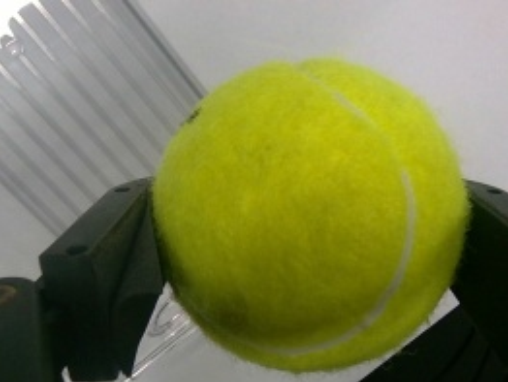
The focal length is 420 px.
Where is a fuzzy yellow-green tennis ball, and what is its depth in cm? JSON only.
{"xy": [311, 194], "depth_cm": 6.0}
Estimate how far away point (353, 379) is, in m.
0.259
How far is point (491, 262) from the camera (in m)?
0.085
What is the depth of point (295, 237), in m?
0.060
